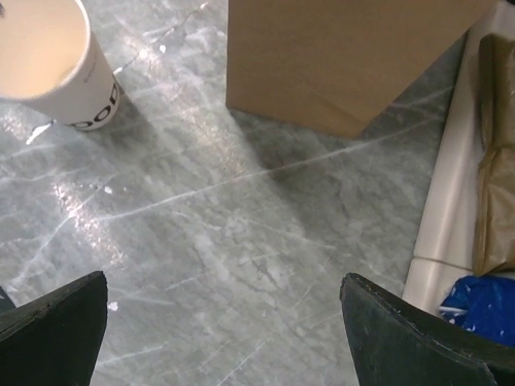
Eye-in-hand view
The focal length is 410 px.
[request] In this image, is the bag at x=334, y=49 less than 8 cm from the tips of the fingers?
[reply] no
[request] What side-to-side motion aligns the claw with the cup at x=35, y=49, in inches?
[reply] 6.4 in to the left, roughly.
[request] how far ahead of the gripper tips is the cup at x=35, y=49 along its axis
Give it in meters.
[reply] Looks like 0.241 m.
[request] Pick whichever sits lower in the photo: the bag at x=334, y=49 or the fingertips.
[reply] The fingertips are lower in the photo.
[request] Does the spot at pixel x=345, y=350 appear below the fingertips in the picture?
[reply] Yes.
